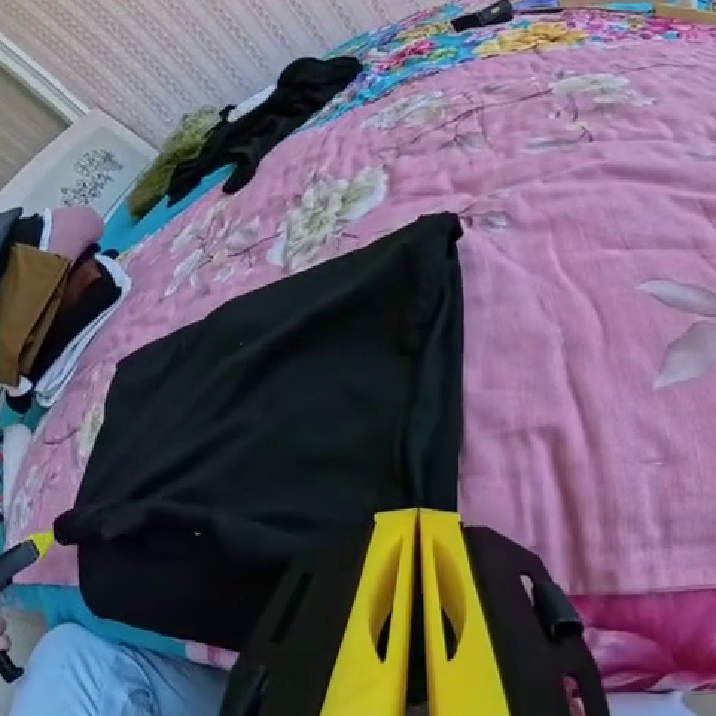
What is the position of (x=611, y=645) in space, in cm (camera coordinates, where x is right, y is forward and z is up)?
(13.0, 14.9, -13.6)

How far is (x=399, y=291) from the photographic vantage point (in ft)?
1.053

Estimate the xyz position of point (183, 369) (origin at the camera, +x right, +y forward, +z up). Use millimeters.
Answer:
(-187, 444, -4)

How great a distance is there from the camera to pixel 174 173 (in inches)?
44.40

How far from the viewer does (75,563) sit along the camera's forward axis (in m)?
0.426

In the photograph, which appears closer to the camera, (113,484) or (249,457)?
(249,457)

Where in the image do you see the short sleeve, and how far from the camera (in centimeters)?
(279, 426), 30.9 centimeters

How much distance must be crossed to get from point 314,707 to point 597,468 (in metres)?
0.186

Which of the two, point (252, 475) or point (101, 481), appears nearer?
point (252, 475)

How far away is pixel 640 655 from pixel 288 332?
0.335m

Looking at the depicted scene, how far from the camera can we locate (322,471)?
267 millimetres

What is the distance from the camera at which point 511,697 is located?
4.9cm

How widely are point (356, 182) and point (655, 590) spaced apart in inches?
20.84

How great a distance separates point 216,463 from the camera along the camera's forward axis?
0.326 m

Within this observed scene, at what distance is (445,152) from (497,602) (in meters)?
0.502

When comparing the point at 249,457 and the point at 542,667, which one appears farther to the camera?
the point at 249,457

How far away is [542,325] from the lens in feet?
0.831

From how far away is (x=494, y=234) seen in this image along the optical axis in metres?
0.331
